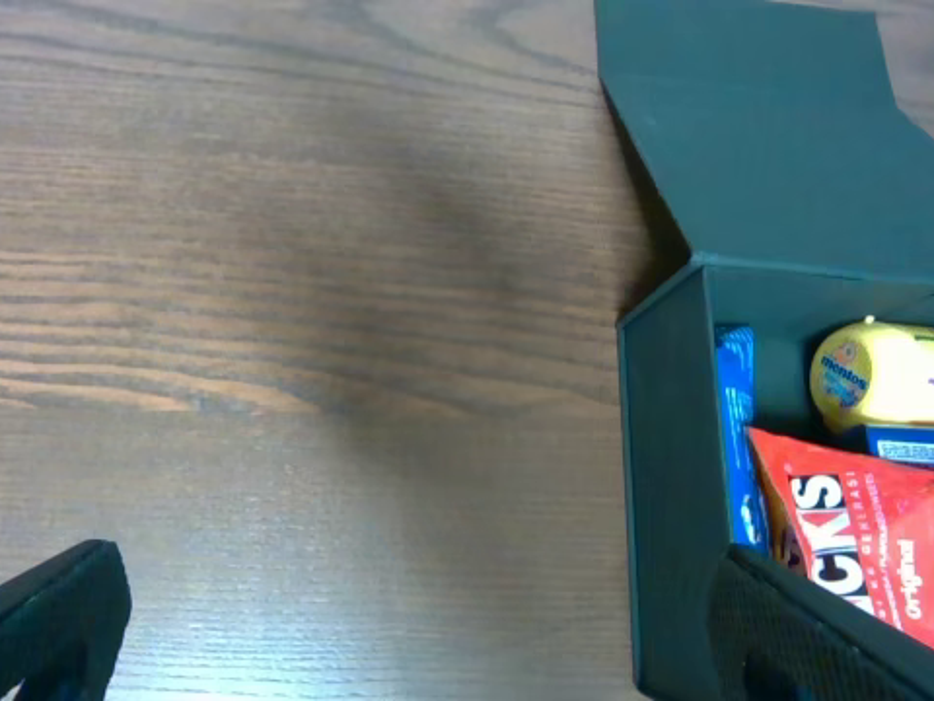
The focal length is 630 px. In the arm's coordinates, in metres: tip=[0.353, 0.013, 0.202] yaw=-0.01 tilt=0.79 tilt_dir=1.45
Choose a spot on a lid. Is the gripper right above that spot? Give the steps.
Lid: pixel (810, 185)
Spot straight below the gripper: (357, 566)
Gap right in the image ≈ 0.224 m
Gap up in the image ≈ 0.187 m
Image right, in the arm's axes = (cos(yaw), sin(yaw)) = (cos(-0.01), sin(-0.01)) = (1.000, -0.010)
Image up, in the arm's axes = (-sin(yaw), cos(yaw)) = (0.010, 1.000)
Move = gap right × image right + gap up × image up = 0.224 × (1.000, -0.010) + 0.187 × (0.010, 1.000) = (0.226, 0.185) m
Goal = tip + move = (0.353, 0.013) + (0.226, 0.185) = (0.579, 0.198) m
Length of the move = √(0.226² + 0.185²) = 0.292 m
Lined up (within 0.02 m)? 0.292 ≥ 0.02, so no
